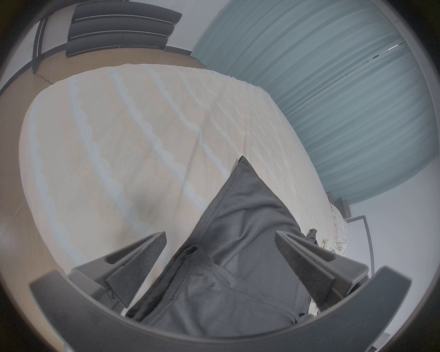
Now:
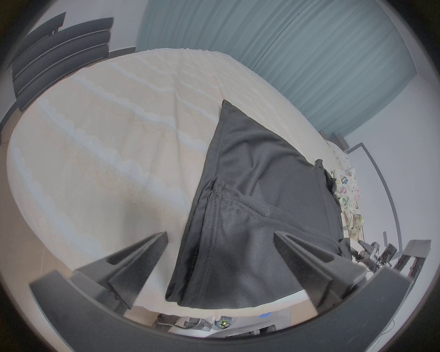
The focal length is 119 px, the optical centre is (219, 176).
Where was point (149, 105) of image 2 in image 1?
[169, 142]
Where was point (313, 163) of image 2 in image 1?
[306, 233]
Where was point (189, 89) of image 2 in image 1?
[216, 130]
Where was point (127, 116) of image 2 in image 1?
[143, 149]
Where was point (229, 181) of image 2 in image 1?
[212, 247]
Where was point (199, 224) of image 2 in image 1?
[170, 278]
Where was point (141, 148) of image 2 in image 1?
[145, 193]
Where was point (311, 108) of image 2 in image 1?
[327, 168]
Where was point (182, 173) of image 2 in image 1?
[172, 230]
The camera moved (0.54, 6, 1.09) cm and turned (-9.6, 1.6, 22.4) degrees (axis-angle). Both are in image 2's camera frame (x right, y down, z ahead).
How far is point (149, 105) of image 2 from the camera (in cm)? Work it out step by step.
In image 1: (169, 142)
Lens distortion: too large to triangulate
Estimated depth ~ 14.3 cm
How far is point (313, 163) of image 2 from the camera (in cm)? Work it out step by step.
In image 1: (306, 233)
Lens distortion: too large to triangulate
Estimated depth ~ 38.8 cm
